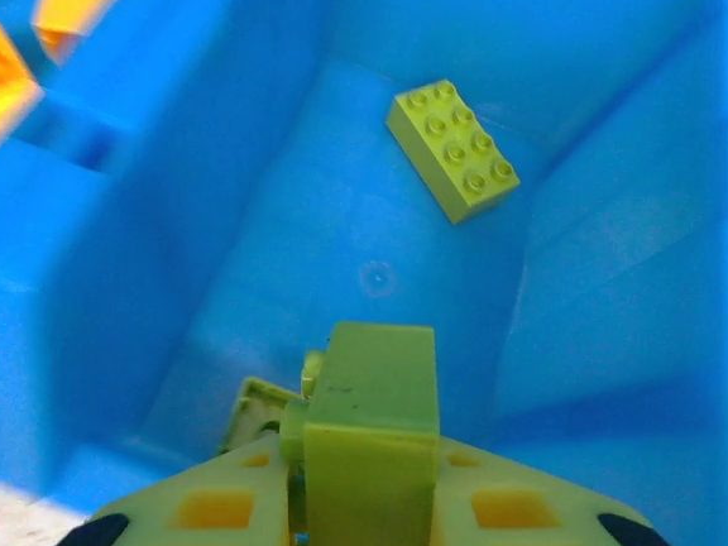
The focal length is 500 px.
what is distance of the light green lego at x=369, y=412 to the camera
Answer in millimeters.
around 71 mm

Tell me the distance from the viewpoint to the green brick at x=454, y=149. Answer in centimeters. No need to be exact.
around 23 cm

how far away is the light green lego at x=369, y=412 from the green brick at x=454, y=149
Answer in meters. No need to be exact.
around 0.18 m

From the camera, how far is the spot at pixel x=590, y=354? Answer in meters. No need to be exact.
around 0.15 m

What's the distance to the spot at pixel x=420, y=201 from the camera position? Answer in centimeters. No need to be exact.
around 24 cm

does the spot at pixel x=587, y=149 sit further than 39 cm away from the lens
no

